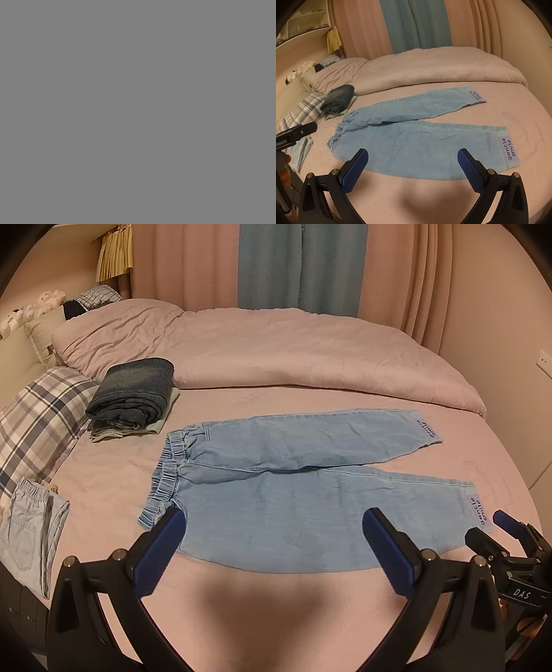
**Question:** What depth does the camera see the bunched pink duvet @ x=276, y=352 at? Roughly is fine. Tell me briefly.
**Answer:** Estimated at 584 mm.

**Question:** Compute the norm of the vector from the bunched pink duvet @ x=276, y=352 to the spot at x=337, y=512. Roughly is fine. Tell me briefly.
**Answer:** Just about 480 mm.

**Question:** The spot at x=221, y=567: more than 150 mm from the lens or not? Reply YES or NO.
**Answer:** YES

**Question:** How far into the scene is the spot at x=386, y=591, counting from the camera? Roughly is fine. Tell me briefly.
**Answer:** Its depth is about 221 mm.

